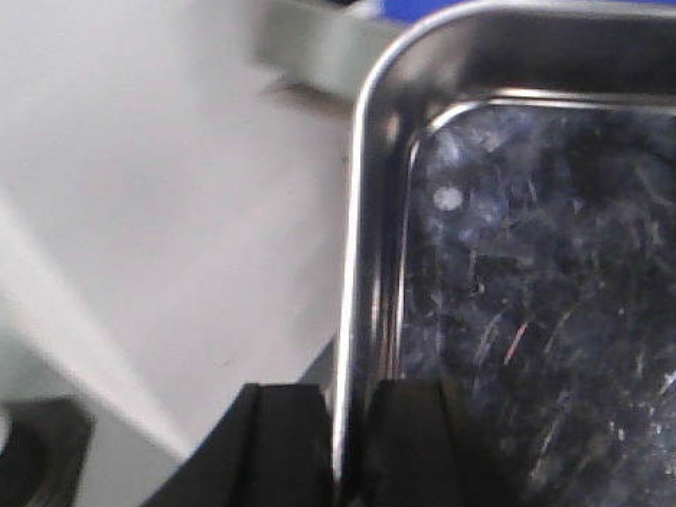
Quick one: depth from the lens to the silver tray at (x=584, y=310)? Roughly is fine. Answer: 16 centimeters.
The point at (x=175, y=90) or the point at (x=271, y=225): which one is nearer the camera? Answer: The point at (x=175, y=90).
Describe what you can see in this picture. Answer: A shiny metal tray or pan with a scuffed, reflective bottom fills the right side, with dark gripper fingers at the bottom edge near its rim. A blurry pale surface lies to the left, with a bit of blue at the top and a dark object in the lower left corner.
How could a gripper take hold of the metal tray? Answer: Pinch it by its raised rim.
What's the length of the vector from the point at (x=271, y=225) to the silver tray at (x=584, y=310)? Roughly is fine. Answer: 78 centimeters.
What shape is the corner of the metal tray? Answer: The corner of the metal tray is rounded.
